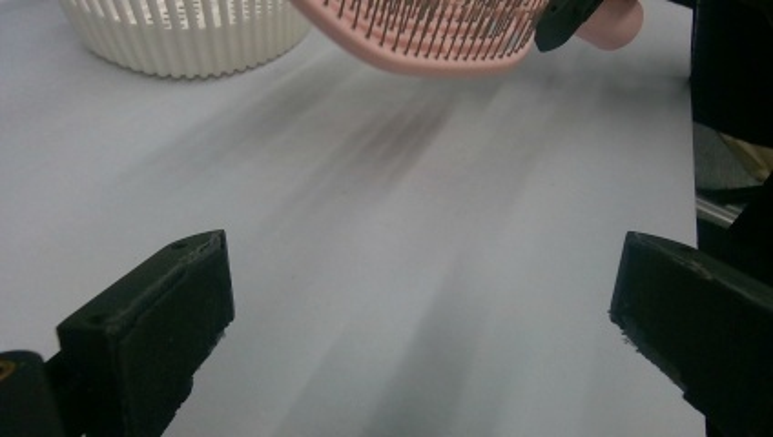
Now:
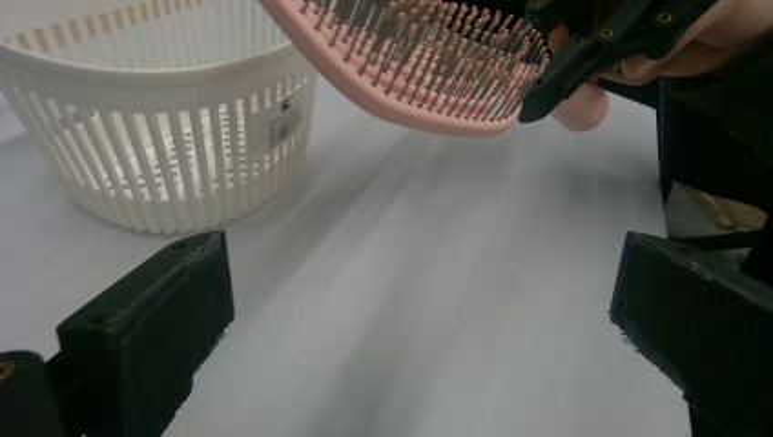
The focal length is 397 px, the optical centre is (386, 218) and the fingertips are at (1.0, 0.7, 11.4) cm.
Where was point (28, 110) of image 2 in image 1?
out of view
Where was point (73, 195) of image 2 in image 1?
[87, 38]
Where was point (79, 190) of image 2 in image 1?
[97, 24]
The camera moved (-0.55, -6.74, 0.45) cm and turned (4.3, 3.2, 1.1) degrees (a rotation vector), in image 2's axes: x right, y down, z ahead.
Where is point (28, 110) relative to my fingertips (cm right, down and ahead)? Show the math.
In image 1: out of view, so can't triangulate
Depth by eye: about 16.1 cm
Right of the camera: about -14.7 cm
Down from the camera: about -4.5 cm
From the fingertips = (right, down, depth) - fingertips = (-14.7, -4.5, 16.1) - (1.0, 0.7, 11.4) = (-15.7, -5.2, 4.7) cm
Between the fingers? no
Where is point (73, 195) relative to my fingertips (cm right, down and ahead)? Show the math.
In image 1: (87, 38)
Lens distortion: small
Corrected for the turn = (87, 38) rotated by (-4.3, -3.2, -1.1) degrees = (58, 72)
Disparity in y = 72 - 195 = -123 px
Pixels from centre = 72 - 218 = -146 px
Depth = (focal length * move down - pixels from centre * move ahead) / disparity = (397 * (-6.74) - (-146) * 0.45) / (-123) = (-2675.78 - (-65.7)) / (-123) = -2610.08 / (-123) = 21.2 cm
Right of the camera: about -16.9 cm
Down from the camera: about -1.2 cm
From the fingertips = (right, down, depth) - fingertips = (-16.9, -1.2, 21.2) - (1.0, 0.7, 11.4) = (-17.9, -1.9, 9.8) cm
Between the fingers? no
